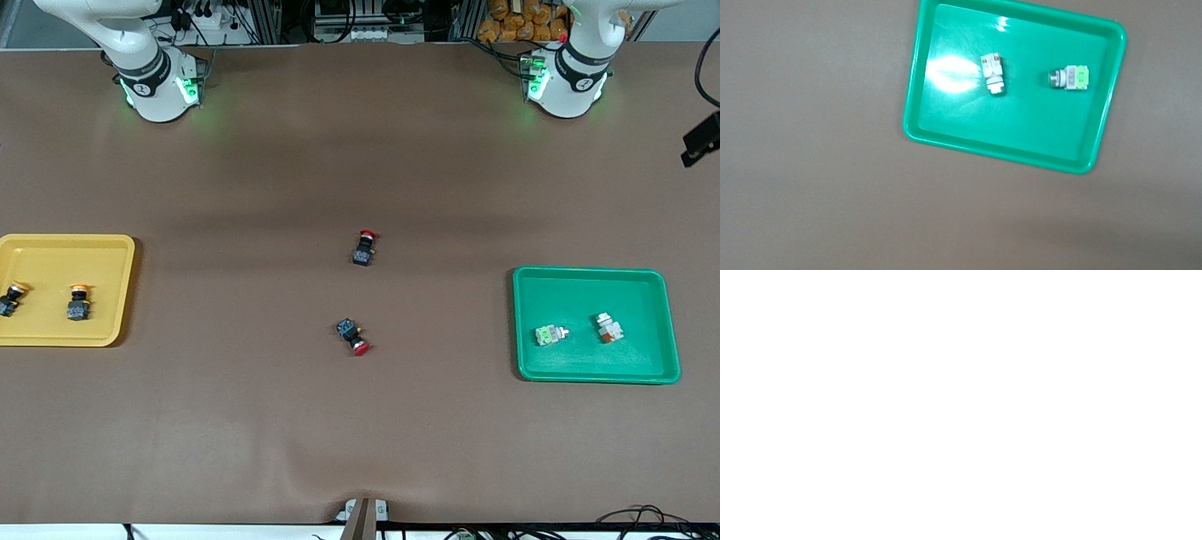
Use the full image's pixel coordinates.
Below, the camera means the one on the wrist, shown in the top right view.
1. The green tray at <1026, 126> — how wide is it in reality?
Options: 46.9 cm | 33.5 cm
33.5 cm
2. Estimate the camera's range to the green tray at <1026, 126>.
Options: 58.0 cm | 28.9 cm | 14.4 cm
58.0 cm
